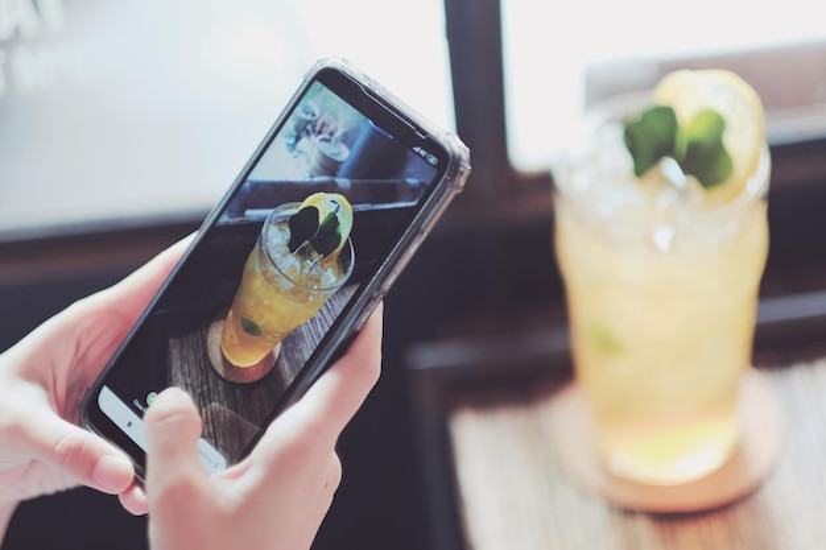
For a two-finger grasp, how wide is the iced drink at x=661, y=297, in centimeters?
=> 7.1 cm wide.
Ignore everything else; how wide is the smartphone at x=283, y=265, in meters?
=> I'd put it at 0.065 m.
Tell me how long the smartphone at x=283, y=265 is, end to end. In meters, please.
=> About 0.155 m.
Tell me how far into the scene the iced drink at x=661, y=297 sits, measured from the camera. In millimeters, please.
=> Roughly 600 mm from the viewpoint.
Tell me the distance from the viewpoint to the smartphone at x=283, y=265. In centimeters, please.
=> 55.8 cm, roughly.
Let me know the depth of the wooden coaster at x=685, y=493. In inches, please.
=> The depth is 25.2 in.
